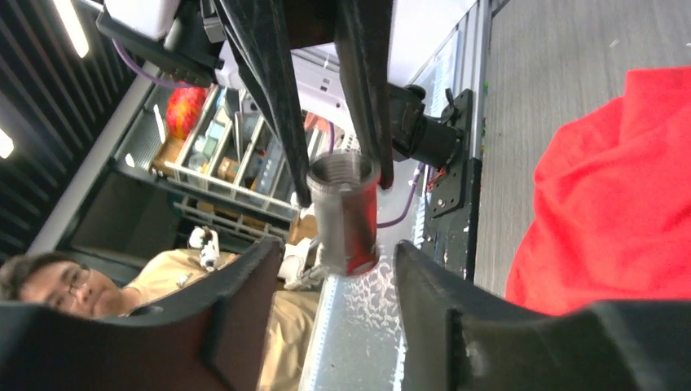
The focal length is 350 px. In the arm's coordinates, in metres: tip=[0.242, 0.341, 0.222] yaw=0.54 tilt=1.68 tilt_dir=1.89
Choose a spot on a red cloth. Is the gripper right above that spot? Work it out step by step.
Red cloth: at (605, 248)
Going straight down, the gripper lands at: (660, 361)
Offset right in the image ≈ 0.029 m, after correcting for the viewing angle (in raw pixels, the point is left of the landing spot)
Offset up in the image ≈ 0.052 m
Image right, in the arm's axes = (cos(yaw), sin(yaw)) = (cos(0.54), sin(0.54)) = (0.858, 0.514)
Image up, in the arm's axes = (-sin(yaw), cos(yaw)) = (-0.514, 0.858)
Move = offset right * image right + offset up * image up = 0.029 * (0.858, 0.514) + 0.052 * (-0.514, 0.858) = (-0.002, 0.060) m
New position = tip + move = (0.242, 0.341) + (-0.002, 0.060) = (0.240, 0.401) m
Length of the move = sqrt((-0.002)^2 + 0.060^2) = 0.060 m
Lined up (within 0.02 m)? 0.060 >= 0.02, so no
